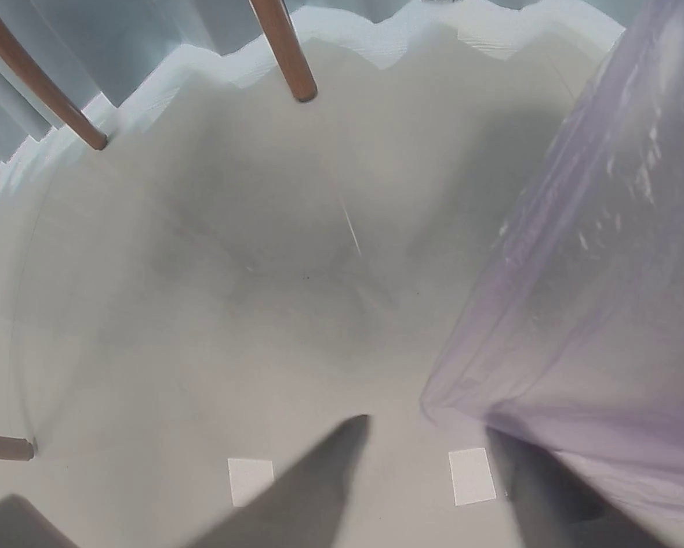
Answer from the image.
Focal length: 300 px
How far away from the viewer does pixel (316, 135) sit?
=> About 11.8 in.
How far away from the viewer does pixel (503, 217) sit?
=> About 8.7 in.
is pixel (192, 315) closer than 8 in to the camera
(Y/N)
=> N.
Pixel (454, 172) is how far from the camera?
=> About 9.7 in.
